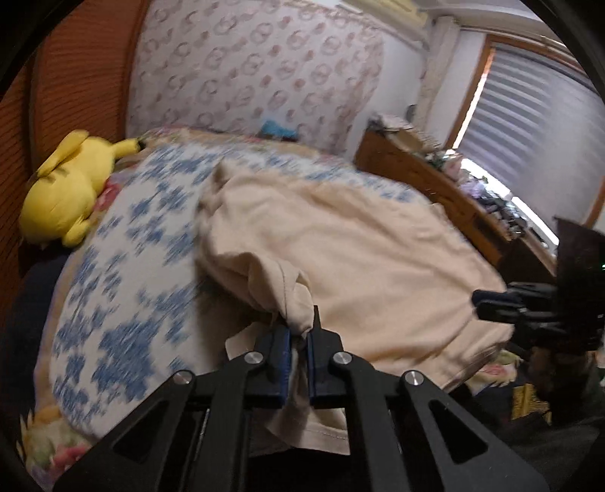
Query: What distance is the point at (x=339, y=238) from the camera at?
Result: 274 millimetres
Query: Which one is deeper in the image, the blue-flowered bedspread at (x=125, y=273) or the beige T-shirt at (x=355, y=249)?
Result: The beige T-shirt
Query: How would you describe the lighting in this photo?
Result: The room is fairly dim, with bright light coming in around the window blind on the right.
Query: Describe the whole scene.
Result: A black gripper holds a bunched-up part of a beige cloth spread over a bed with a blue and white floral cover. A yellow plush toy lies on the left, and a fabric with a ring pattern hangs behind the bed. On the right, a cluttered wooden surface runs below a window with a striped blind, and another dark device is partly visible at the edge.
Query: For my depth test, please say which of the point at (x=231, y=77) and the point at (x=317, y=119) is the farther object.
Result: The point at (x=317, y=119)
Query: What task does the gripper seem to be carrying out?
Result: Folding or handling cloth
